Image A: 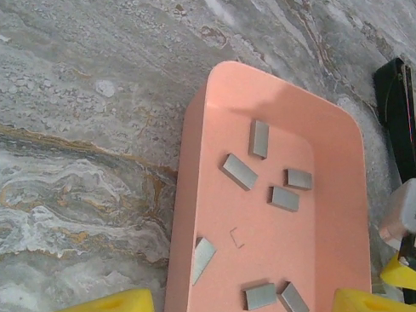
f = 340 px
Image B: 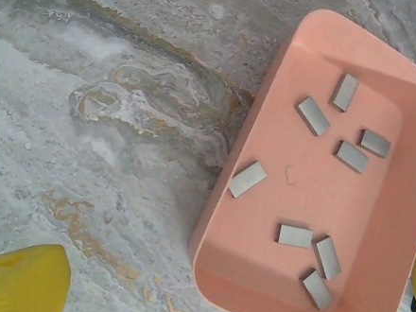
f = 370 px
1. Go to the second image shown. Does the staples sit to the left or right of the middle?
Right
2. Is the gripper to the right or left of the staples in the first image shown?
Left
